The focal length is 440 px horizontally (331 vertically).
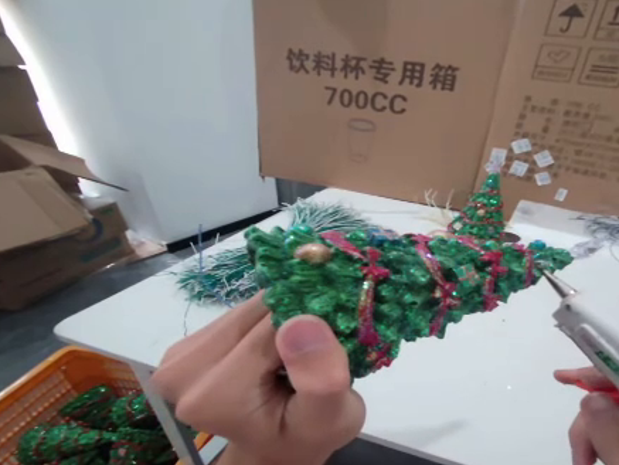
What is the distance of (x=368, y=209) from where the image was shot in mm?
805

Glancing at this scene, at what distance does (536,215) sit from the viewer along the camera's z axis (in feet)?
2.666

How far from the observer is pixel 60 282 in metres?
1.850

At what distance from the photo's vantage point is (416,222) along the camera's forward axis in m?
0.788

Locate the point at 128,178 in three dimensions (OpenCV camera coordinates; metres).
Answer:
(-0.660, -0.269, 1.987)

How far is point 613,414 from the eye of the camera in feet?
0.583

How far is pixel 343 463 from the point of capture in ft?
3.046

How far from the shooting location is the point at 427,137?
80.9 centimetres

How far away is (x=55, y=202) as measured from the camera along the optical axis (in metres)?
1.332

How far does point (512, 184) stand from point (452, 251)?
0.642m

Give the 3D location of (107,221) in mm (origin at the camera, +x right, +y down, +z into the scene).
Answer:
(-711, -47, 1919)

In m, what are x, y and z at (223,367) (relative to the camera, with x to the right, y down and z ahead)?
(-0.029, 0.066, 0.174)

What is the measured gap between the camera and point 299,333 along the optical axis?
0.508 ft
